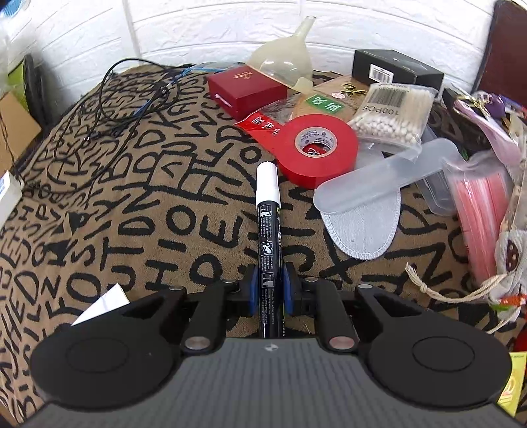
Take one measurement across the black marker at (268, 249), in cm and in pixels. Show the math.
Actual size: about 1.2 cm
Edges: (258, 250), (281, 249)
Size in pixels = sqrt((281 - 258)^2 + (250 - 249)^2) = 23 px
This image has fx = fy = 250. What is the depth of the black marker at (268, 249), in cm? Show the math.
Distance = focal length * actual size / size in pixels = 250 * 1.2 / 23 = 13.0 cm
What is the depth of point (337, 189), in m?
0.176
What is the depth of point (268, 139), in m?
0.213
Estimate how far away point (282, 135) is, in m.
0.197
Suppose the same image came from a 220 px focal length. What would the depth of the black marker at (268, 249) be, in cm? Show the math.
Distance = focal length * actual size / size in pixels = 220 * 1.2 / 23 = 11.5 cm
